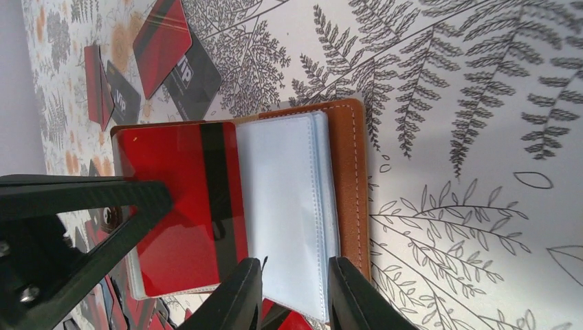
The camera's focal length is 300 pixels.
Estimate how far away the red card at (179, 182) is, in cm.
15.3
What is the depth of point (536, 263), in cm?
8.8
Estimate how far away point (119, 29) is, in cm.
27.4
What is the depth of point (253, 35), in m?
0.157
